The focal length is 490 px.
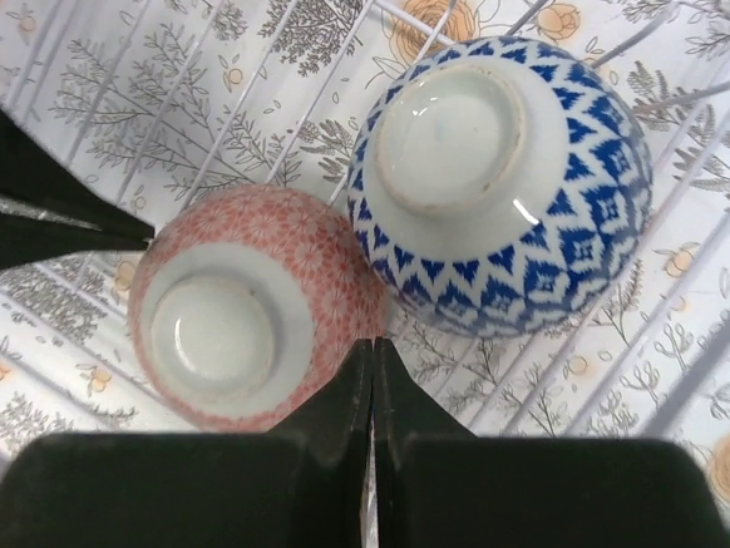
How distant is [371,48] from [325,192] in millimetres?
73

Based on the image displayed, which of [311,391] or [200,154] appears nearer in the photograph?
[311,391]

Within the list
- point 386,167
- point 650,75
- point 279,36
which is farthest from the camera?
point 279,36

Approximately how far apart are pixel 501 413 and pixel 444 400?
2.9cm

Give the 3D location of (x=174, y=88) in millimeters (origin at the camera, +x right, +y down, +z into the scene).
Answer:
(-97, -95, 256)

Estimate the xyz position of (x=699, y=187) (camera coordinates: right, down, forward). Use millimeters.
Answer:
(155, -40, 224)

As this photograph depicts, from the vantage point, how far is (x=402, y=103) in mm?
158

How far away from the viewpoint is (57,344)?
27.8cm

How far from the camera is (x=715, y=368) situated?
229mm

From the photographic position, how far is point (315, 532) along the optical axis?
4.8 centimetres

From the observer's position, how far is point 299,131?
0.815 feet

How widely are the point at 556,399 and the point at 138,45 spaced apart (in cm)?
27.8

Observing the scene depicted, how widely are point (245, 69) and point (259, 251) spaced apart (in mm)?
116

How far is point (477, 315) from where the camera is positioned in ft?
0.547

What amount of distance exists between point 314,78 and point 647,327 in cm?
20.3

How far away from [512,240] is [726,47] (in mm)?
165

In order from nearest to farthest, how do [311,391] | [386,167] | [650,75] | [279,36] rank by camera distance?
[386,167], [311,391], [650,75], [279,36]

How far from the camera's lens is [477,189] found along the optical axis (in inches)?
5.85

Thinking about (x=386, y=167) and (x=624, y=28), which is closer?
(x=386, y=167)

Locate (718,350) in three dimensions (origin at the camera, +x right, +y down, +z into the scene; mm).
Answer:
(169, 37, 228)

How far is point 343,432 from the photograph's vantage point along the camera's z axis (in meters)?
0.079

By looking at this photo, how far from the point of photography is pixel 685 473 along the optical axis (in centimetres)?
3.2

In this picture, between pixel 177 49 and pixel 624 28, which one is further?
pixel 177 49
